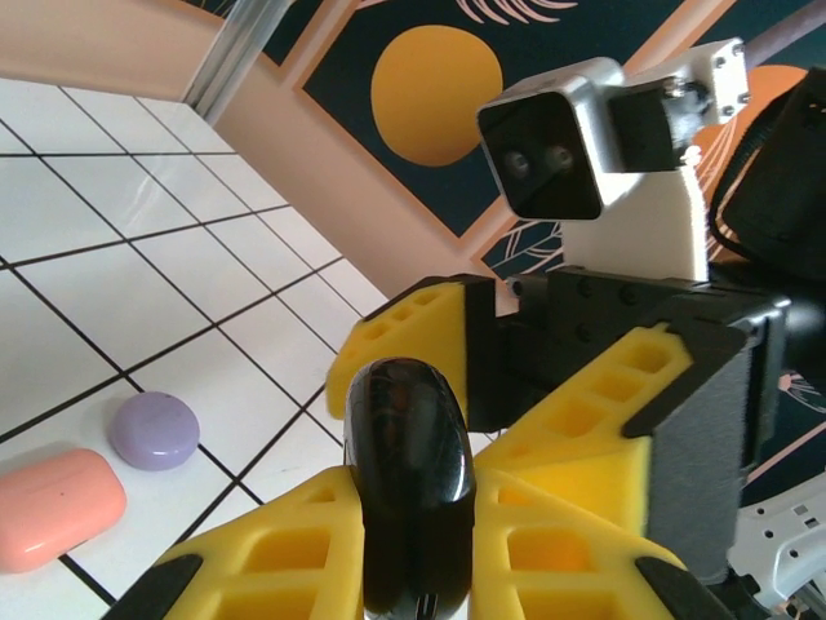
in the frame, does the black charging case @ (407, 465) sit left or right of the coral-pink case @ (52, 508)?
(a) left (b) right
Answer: b
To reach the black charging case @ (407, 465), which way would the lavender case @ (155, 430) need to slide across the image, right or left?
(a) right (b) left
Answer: a
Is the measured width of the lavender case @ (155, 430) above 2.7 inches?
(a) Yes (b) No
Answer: b
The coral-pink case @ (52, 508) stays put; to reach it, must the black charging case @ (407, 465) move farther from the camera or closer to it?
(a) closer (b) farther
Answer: b
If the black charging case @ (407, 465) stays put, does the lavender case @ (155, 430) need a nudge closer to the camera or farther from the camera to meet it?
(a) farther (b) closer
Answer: b
